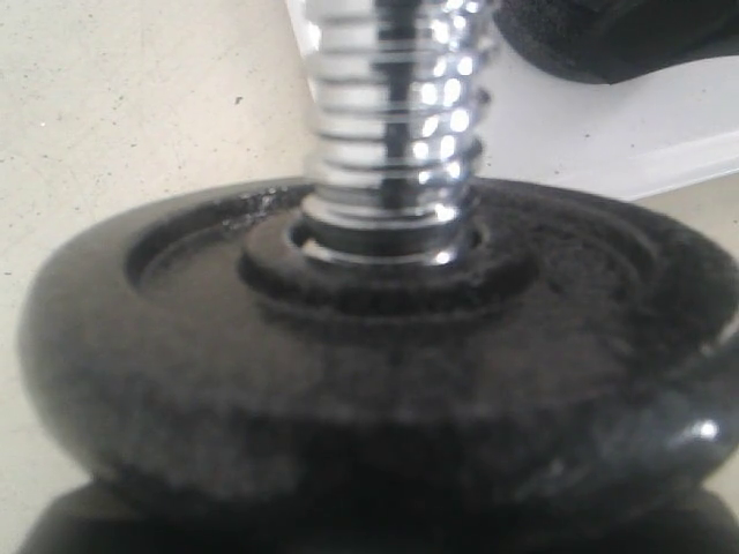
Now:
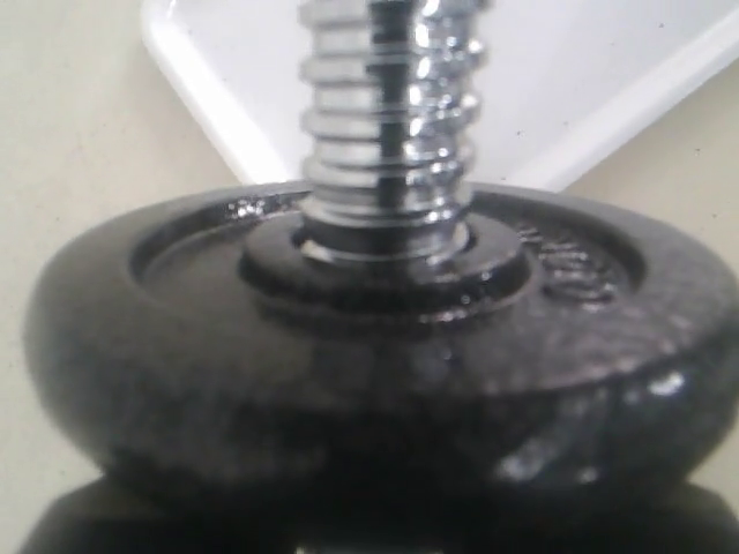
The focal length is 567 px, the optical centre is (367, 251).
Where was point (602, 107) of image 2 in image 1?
[676, 143]
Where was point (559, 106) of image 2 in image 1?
[639, 124]
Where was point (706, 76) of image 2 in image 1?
out of view
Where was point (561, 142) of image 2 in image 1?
[627, 159]
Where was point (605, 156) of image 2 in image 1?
[660, 190]
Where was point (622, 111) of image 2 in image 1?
[693, 155]
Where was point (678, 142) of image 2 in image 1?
[728, 206]
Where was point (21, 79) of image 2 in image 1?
out of view
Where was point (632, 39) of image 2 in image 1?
[729, 92]
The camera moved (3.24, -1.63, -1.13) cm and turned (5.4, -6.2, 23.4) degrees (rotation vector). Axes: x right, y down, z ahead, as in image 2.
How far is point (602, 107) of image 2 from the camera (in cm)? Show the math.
Match in image 1: (676, 143)
Lens distortion: small
Without the rotation = (676, 143) rotated by (-5.4, 6.2, -23.4) degrees = (688, 61)
Disparity in x = 688 - 602 = 86 px
Pixels from centre = 688 - 367 = 321 px
Depth = (focal length × move right - pixels from centre × move ahead) / disparity = (567 × 3.24 - 321 × (-1.13)) / 86 = (1837.08 - (-362.73)) / 86 = 2199.81 / 86 = 25.6 cm
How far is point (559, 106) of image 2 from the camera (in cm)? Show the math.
Match in image 1: (639, 124)
Lens distortion: small
Without the rotation = (639, 124) rotated by (-5.4, 6.2, -23.4) degrees = (643, 60)
Disparity in x = 643 - 559 = 84 px
Pixels from centre = 643 - 367 = 276 px
Depth = (focal length × move right - pixels from centre × move ahead) / disparity = (567 × 3.24 - 276 × (-1.13)) / 84 = (1837.08 - (-311.88)) / 84 = 2148.96 / 84 = 25.6 cm
